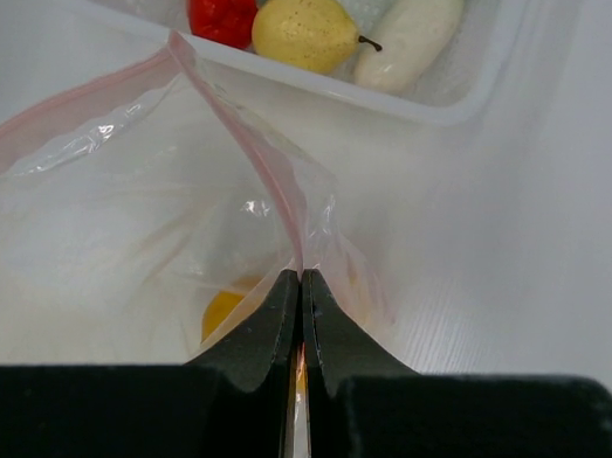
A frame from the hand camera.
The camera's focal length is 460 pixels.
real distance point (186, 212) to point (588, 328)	34.9 cm
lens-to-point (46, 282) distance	38.5 cm
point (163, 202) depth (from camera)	37.4 cm
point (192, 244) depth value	37.6 cm
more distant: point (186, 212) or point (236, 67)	point (186, 212)
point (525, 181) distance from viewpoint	40.0 cm
